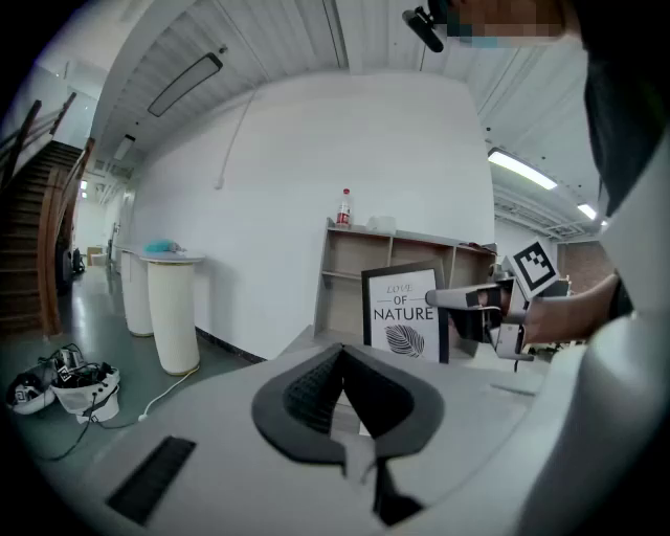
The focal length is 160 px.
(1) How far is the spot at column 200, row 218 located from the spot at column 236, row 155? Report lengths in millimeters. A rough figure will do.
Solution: 622 mm
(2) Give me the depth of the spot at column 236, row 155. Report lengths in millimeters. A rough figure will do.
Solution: 1029 mm
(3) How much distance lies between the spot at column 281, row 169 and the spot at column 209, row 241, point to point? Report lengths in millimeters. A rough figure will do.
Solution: 806 mm
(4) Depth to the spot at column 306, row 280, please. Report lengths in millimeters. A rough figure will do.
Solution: 915 mm
